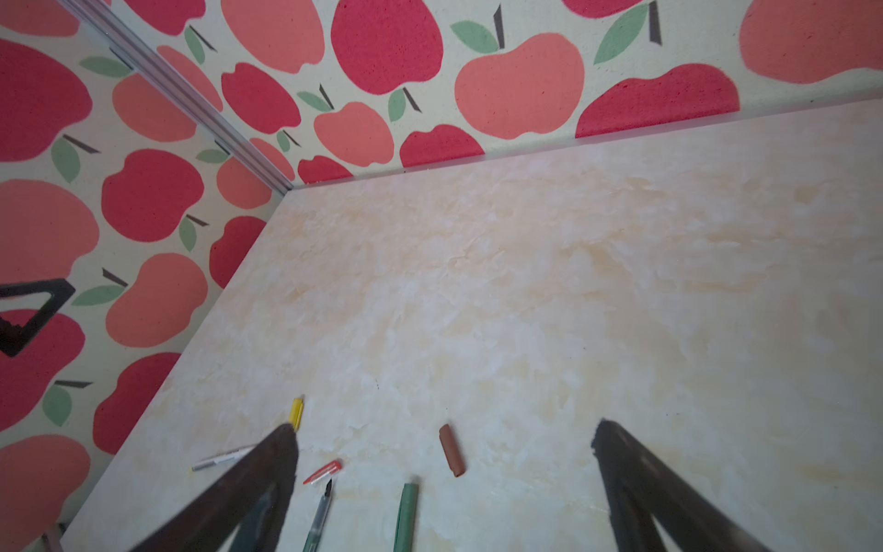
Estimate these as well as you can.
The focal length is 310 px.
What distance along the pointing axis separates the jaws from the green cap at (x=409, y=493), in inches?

roughly 4.4 in

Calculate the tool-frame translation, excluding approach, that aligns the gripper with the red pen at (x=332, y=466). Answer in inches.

5.1 in to the left, 10.3 in down

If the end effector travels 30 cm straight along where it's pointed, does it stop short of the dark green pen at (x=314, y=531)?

no

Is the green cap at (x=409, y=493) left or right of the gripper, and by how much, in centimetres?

3.4 cm to the left

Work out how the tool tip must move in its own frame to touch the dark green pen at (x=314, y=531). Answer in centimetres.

13.7 cm to the left, 28.9 cm down, 11.0 cm forward

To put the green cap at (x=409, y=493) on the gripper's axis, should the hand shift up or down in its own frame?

down

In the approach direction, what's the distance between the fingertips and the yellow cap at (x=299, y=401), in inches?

roughly 9.3 in

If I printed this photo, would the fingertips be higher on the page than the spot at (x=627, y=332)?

no

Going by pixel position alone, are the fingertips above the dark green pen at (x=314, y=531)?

yes

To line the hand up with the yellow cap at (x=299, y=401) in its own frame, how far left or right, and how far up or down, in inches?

7.9 in to the left, 10.1 in down

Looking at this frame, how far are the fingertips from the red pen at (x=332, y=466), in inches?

roughly 13.0 in

